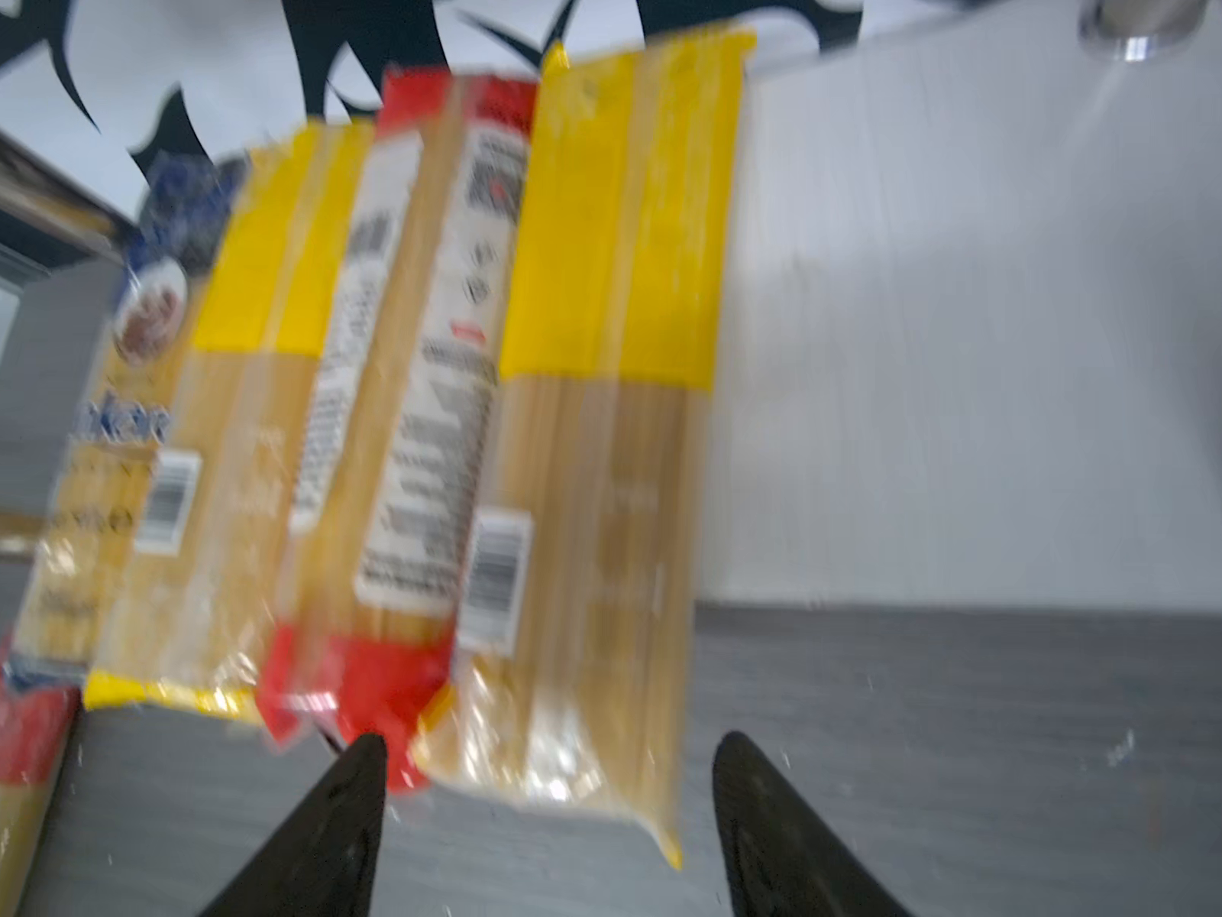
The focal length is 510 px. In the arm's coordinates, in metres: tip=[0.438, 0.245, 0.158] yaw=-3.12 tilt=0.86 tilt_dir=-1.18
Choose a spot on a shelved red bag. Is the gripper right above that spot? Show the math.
Shelved red bag: pixel (369, 690)
Where the gripper would land: (624, 717)
Offset right in the image ≈ -0.076 m
Offset up in the image ≈ 0.006 m
Image right, in the arm's axes = (cos(yaw), sin(yaw)) = (cos(-3.12), sin(-3.12)) = (-1.000, -0.022)
Image up, in the arm's axes = (-sin(yaw), cos(yaw)) = (0.022, -1.000)
Move = offset right * image right + offset up * image up = -0.076 * (-1.000, -0.022) + 0.006 * (0.022, -1.000) = (0.076, -0.004) m
Target = tip + move = (0.438, 0.245) + (0.076, -0.004) = (0.514, 0.241) m
Length of the move = sqrt(0.076^2 + (-0.004)^2) = 0.076 m
Lined up (within 0.02 m)? 0.076 >= 0.02, so no
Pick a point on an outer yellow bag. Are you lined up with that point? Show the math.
Outer yellow bag: pixel (607, 398)
Where the gripper would land: (624, 717)
Offset right in the image ≈ 0.000 m
Offset up in the image ≈ 0.086 m
Image right, in the arm's axes = (cos(yaw), sin(yaw)) = (cos(-3.12), sin(-3.12)) = (-1.000, -0.022)
Image up, in the arm's axes = (-sin(yaw), cos(yaw)) = (0.022, -1.000)
Move = offset right * image right + offset up * image up = 0.000 * (-1.000, -0.022) + 0.086 * (0.022, -1.000) = (0.002, -0.086) m
Target = tip + move = (0.438, 0.245) + (0.002, -0.086) = (0.440, 0.159) m
Length of the move = sqrt(0.002^2 + (-0.086)^2) = 0.086 m
Lined up (within 0.02 m)? 0.086 >= 0.02, so no
